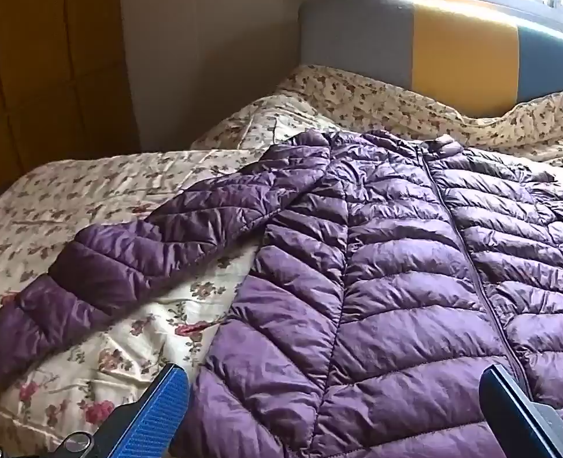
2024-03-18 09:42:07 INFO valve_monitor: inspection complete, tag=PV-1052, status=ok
### Need to know the nearer one: the surface at (470, 371) or the jacket at (393, 288).
surface at (470, 371)

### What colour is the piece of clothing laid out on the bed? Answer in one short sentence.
It is purple.

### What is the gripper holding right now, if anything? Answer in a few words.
Nothing, it is empty.

### Of the surface at (95, 291) and the surface at (367, 160), which has the smaller depth?
surface at (95, 291)

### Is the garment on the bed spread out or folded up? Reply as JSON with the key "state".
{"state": "spread out"}

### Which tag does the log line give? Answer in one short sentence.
The tag is PV-1052.

